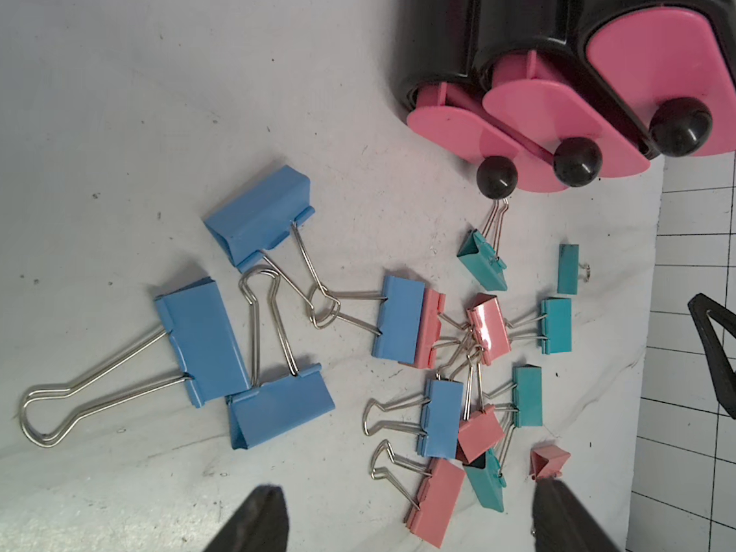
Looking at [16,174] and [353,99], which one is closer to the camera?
[16,174]

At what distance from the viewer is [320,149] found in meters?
0.25

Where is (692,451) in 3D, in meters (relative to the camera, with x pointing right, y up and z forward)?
(0.510, -0.256, 0.668)

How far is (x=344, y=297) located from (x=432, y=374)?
104 millimetres

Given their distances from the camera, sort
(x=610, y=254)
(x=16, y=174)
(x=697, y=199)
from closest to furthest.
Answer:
(x=16, y=174) → (x=610, y=254) → (x=697, y=199)

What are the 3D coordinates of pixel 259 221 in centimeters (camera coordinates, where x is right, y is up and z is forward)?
(-5.2, 2.5, 21.5)

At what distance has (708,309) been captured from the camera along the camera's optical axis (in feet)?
1.01

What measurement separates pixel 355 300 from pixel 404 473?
0.13 m

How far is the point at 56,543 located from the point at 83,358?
0.07 meters

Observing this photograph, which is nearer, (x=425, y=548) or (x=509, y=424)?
(x=425, y=548)

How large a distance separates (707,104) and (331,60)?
8.24 inches

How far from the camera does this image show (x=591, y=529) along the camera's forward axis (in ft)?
0.25

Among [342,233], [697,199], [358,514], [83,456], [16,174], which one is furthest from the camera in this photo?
[697,199]

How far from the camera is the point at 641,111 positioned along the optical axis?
0.779 feet

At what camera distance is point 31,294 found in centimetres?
17.1

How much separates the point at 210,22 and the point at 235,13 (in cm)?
1.5

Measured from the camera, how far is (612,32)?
0.612 feet

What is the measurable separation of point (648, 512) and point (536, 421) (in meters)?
0.47

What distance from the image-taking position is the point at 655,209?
709 mm

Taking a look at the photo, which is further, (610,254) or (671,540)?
(671,540)

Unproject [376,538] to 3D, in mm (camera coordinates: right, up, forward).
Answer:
(7, -162, 300)

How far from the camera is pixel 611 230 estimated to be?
22.50 inches

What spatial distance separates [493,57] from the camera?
225mm
